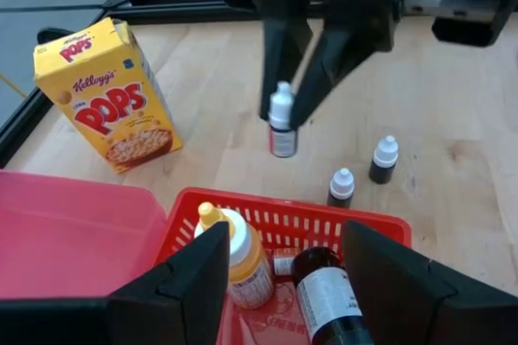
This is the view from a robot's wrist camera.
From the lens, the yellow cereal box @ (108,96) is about 24.9 cm away.
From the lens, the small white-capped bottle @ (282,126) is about 19.1 cm away.
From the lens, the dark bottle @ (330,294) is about 17.3 cm away.
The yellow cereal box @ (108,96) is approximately 7.6 cm in width.
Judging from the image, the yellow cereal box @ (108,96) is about 12.7 cm long.
